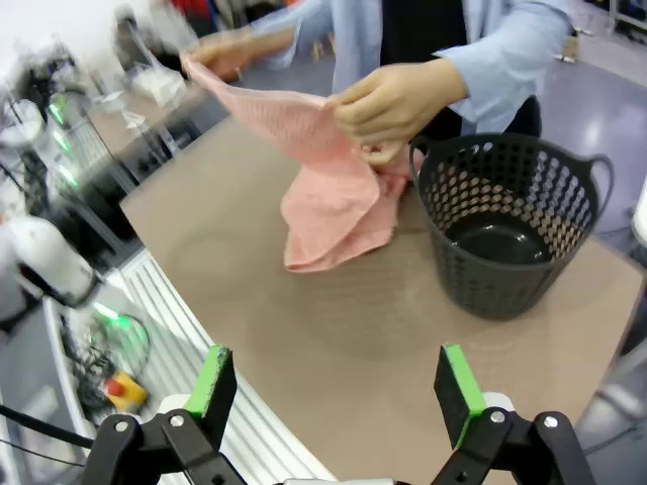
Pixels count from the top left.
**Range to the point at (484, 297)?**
It's roughly 461 mm from the lens.

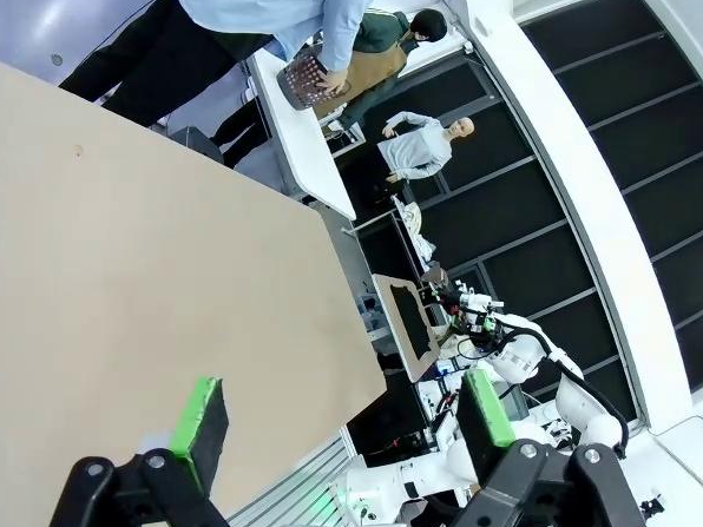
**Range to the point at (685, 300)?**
It's roughly 3734 mm from the lens.

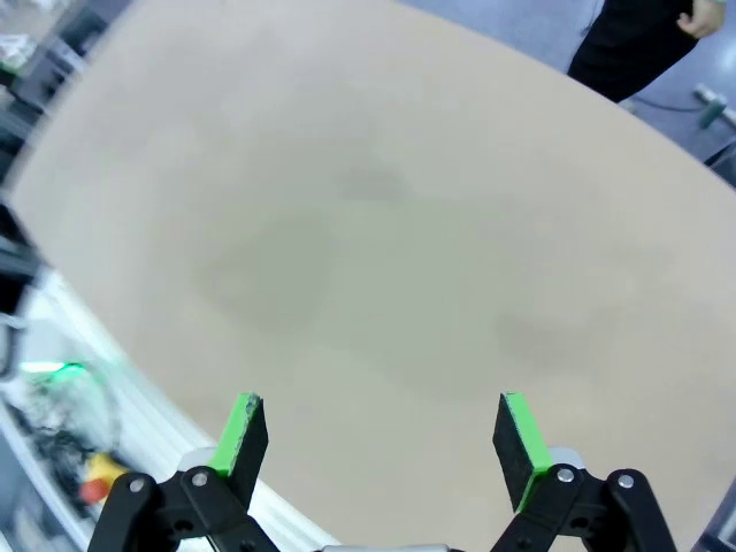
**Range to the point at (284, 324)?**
It's roughly 441 mm from the lens.

